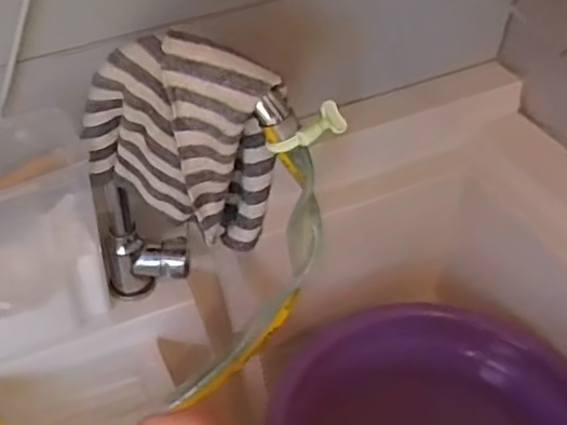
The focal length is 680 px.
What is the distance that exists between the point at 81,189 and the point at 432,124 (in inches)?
17.33

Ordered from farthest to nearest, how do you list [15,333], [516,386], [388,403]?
[388,403] → [516,386] → [15,333]

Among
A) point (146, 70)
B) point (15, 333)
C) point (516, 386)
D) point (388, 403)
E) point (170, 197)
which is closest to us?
point (146, 70)

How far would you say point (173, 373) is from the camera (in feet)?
2.204

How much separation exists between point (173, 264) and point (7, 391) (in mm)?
199

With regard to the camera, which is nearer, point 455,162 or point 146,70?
point 146,70

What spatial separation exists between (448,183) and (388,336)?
0.633 feet

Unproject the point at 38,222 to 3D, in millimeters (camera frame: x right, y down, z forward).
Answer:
(-204, 9, 539)

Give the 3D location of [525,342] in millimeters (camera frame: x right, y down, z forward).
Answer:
(249, 136, 766)

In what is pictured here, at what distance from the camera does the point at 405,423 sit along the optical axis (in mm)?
831

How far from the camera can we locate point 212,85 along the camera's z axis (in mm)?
457

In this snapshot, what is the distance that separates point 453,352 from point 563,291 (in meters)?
0.131

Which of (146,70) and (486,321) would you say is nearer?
(146,70)

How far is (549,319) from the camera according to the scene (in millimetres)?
775

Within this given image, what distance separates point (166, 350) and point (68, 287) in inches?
5.22

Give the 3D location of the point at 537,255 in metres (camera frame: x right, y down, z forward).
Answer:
(0.265, 0.044, 0.772)

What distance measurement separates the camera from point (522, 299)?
2.604ft

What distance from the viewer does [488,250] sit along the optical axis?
80.9 cm

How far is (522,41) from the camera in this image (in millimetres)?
834

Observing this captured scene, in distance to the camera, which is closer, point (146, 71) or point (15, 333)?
point (146, 71)

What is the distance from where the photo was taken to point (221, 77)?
452mm

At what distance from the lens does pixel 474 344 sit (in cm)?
78.3

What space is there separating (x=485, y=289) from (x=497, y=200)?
4.18 inches
